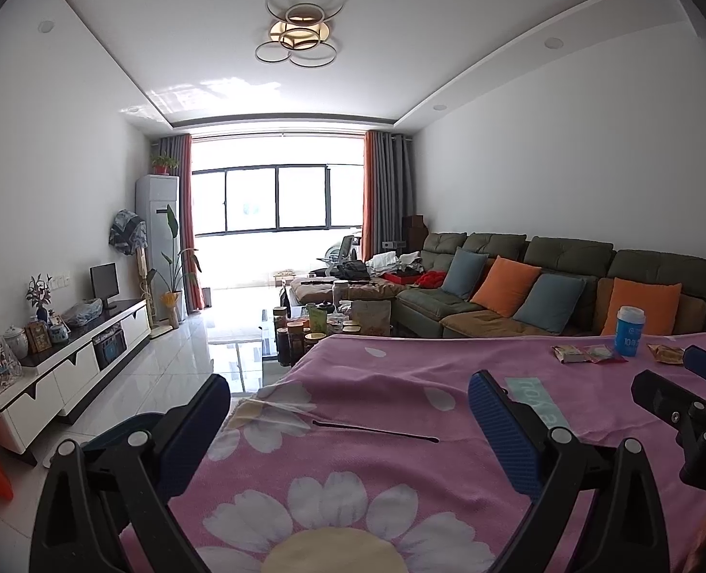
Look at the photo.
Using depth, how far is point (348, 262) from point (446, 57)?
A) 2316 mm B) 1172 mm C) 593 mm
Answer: A
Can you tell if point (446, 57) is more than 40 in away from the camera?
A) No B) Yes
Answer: B
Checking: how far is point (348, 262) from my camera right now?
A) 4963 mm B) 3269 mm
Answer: B
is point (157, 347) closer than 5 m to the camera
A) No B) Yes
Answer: B
